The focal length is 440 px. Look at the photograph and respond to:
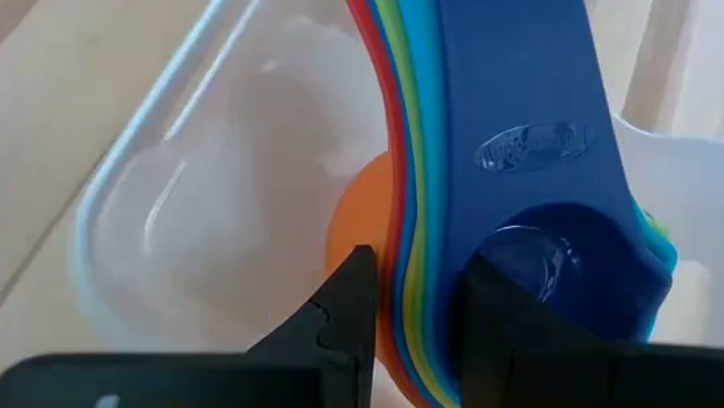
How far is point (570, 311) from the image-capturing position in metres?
0.102

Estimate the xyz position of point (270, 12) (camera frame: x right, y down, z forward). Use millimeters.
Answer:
(-37, -77, 171)

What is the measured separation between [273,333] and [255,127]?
114 mm

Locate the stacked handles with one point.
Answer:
[516, 107]

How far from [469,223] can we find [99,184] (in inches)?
4.72

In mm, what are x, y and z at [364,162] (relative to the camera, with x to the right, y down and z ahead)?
(1, -17, 179)

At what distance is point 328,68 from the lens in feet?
0.584

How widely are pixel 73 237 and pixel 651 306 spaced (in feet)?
0.528

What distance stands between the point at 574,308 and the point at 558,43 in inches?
2.37

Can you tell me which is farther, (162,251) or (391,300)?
(162,251)

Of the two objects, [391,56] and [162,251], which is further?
[162,251]

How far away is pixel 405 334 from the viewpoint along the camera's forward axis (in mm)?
94

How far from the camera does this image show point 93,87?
0.143 meters

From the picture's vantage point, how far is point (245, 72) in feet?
0.538

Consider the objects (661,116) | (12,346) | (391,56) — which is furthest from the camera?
(661,116)

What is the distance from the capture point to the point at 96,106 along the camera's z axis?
0.467ft

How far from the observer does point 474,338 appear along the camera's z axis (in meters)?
0.076

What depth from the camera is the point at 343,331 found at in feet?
0.213
